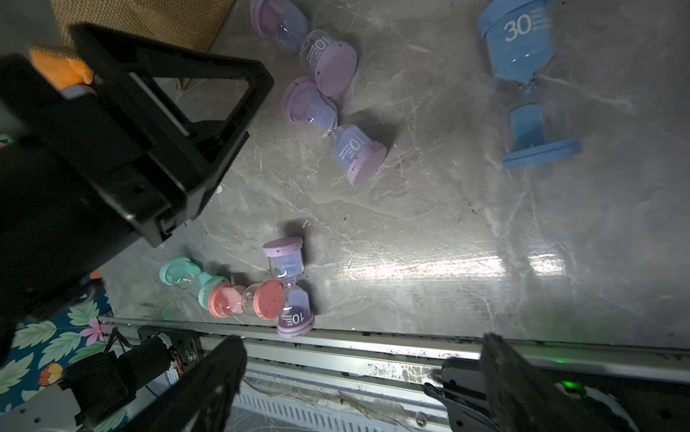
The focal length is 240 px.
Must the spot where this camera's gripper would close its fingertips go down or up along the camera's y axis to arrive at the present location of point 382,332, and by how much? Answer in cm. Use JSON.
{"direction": "down", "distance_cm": 7.3}

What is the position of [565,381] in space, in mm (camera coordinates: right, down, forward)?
(170, 129, 195)

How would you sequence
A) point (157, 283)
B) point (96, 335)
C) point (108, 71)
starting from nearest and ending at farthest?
point (108, 71), point (157, 283), point (96, 335)

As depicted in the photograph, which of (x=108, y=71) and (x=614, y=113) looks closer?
(x=108, y=71)

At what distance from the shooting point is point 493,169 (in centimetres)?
19.6

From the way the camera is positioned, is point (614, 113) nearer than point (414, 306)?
Yes

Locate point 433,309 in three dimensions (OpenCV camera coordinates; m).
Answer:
(0.077, 0.090, 0.237)

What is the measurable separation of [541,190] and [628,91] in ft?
0.242

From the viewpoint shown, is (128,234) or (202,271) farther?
(202,271)

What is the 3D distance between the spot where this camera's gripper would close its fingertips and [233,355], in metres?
0.049

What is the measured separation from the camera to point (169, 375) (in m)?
0.469

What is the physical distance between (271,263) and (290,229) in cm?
4.7

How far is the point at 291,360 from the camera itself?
33.0 cm

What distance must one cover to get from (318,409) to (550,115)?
0.391 m

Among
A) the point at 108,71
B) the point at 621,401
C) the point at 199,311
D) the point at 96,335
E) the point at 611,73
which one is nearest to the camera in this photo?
the point at 108,71

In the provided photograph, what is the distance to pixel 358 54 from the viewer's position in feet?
0.744

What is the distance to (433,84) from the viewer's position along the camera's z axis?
20.4 cm

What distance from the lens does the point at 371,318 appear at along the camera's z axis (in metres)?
0.268

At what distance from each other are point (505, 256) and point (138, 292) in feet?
2.169

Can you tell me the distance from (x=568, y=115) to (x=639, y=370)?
7.23 inches

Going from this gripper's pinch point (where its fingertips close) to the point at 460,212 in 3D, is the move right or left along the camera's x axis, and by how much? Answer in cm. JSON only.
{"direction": "right", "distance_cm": 9.2}

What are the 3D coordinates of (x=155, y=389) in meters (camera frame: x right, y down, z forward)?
(-0.404, 0.336, 0.485)

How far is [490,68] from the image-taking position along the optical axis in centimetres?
18.6

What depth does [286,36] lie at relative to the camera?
22.7 centimetres

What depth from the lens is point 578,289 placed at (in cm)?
18.5

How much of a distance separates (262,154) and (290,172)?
46 millimetres

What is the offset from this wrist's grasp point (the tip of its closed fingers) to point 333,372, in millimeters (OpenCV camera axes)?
(-28, 142, 213)
